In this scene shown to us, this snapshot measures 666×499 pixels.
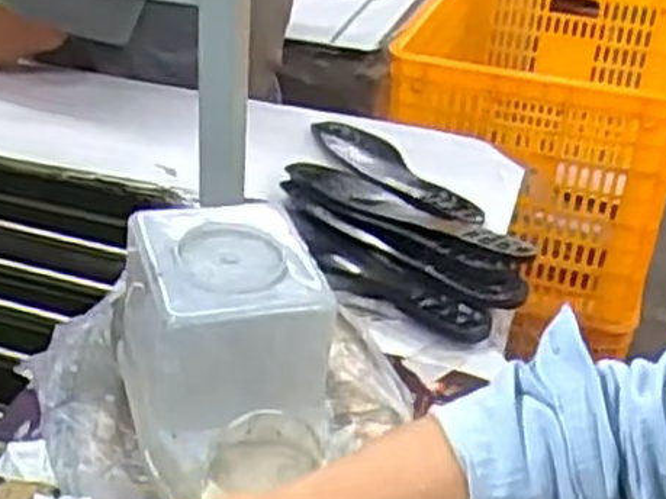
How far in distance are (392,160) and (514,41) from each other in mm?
1001

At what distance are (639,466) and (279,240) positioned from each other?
277 millimetres

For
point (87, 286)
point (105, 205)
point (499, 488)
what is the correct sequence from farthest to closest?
point (105, 205), point (87, 286), point (499, 488)

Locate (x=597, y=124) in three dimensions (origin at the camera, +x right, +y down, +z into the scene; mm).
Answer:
(363, -173, 1327)

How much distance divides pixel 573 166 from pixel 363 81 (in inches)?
15.44

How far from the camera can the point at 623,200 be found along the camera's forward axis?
1397 millimetres

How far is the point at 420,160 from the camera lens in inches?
40.97

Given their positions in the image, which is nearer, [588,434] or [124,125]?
[588,434]

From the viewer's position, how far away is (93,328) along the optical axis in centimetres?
64.3

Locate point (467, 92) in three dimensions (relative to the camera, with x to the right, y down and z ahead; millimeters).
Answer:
(188, -220, 1338)

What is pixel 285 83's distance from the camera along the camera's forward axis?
1.62 m

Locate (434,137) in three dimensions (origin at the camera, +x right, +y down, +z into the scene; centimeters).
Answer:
(11.6, -12.9, 109.8)

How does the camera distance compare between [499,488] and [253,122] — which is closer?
[499,488]

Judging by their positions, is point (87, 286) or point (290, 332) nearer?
point (290, 332)

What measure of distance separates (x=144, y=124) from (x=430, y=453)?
847 mm

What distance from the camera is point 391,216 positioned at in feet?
2.89

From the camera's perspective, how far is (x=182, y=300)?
1.657ft

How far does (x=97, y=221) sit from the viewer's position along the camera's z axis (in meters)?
1.02

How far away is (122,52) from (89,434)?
2.350 ft

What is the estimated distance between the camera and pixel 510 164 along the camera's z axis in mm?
1049

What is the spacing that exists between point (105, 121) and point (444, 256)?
49.0 centimetres

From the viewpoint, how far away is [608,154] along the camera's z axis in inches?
53.49

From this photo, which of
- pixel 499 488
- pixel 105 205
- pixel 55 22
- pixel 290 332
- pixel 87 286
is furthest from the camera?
pixel 55 22
